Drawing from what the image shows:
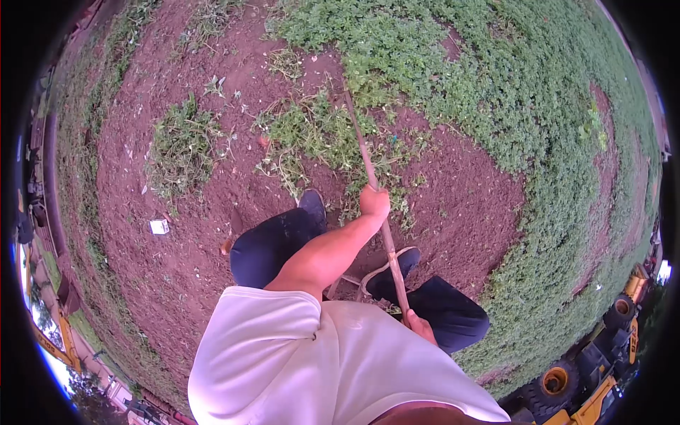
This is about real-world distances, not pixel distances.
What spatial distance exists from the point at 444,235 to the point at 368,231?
1.707 ft

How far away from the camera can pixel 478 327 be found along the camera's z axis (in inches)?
17.94

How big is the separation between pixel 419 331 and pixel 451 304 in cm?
18.6

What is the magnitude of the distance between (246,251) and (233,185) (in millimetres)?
508

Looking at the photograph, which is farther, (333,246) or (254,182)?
(254,182)

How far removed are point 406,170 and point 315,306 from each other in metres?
0.599

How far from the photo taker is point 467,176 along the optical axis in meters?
0.758

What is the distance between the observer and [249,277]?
0.335m

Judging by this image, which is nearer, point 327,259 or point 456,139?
point 327,259

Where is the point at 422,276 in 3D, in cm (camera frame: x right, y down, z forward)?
(34.5, 29.7, 90.1)

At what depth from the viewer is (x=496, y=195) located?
81.6cm

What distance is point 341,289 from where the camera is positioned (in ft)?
2.988

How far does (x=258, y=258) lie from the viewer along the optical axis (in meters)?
0.335

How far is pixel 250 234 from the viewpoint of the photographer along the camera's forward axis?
1.344ft

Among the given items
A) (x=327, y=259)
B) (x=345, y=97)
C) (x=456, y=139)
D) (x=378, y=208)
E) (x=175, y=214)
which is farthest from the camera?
(x=175, y=214)

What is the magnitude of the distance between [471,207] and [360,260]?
1.697 ft

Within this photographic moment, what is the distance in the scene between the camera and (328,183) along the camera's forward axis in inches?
29.27

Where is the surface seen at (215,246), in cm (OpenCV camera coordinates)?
(-60.6, 16.7, 87.4)

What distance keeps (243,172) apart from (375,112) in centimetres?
52.4

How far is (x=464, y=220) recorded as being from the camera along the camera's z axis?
0.821 meters

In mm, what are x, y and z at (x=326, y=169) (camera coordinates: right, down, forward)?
(-63, -140, 729)

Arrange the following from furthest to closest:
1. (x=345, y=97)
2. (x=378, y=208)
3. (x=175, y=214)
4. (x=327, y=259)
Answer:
(x=175, y=214) → (x=345, y=97) → (x=378, y=208) → (x=327, y=259)

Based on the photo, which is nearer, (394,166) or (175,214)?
(394,166)
